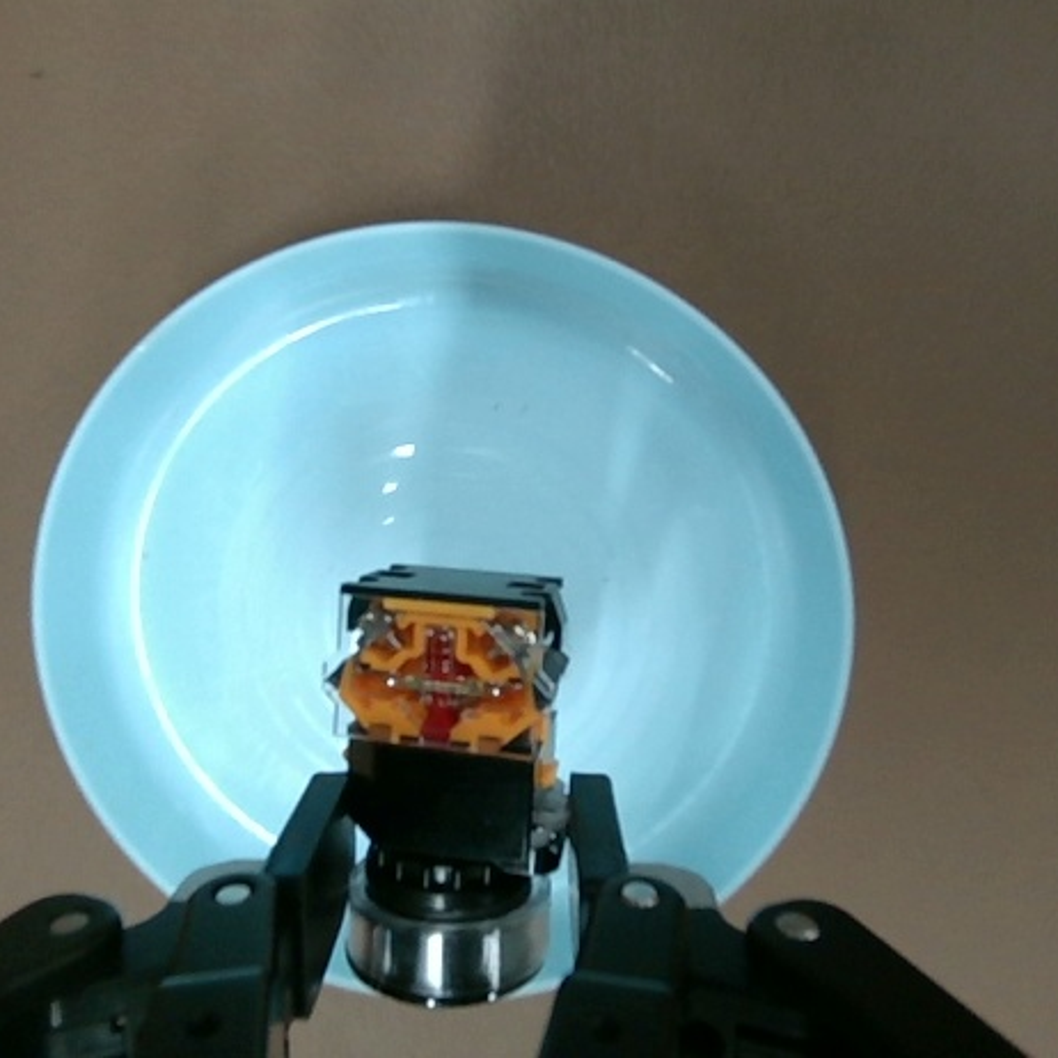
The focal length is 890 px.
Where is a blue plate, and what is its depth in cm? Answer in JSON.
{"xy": [422, 392], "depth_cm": 20.1}
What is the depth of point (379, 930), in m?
0.136
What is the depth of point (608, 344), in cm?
19.4
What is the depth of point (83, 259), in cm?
20.1
